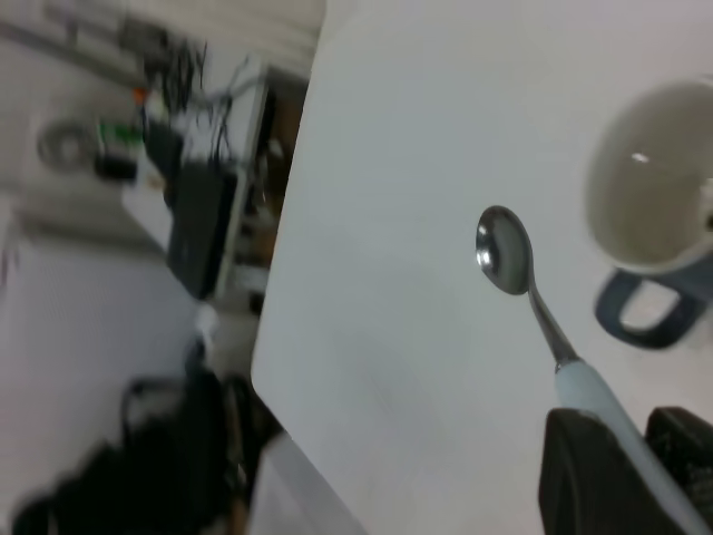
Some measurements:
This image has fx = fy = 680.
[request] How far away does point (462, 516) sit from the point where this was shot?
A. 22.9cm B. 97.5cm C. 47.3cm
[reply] C
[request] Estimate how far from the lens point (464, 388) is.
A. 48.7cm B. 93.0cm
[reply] A
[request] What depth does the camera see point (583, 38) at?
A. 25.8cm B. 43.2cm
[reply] B
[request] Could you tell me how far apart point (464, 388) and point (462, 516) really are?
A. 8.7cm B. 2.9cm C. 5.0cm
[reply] A
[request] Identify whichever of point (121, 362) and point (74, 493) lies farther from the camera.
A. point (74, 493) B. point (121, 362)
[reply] B
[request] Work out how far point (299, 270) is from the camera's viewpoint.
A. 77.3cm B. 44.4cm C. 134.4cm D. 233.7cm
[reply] A
